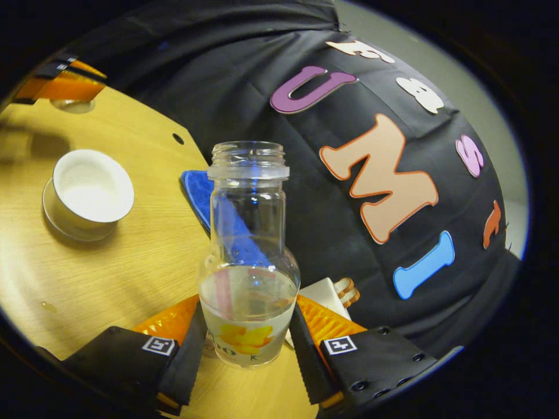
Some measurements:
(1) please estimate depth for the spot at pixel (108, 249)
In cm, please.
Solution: 14.7 cm
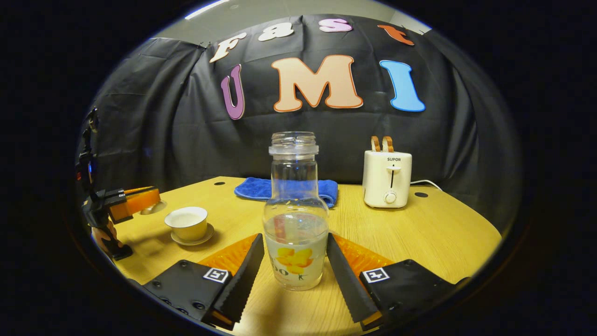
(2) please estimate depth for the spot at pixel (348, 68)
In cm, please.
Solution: 42.4 cm
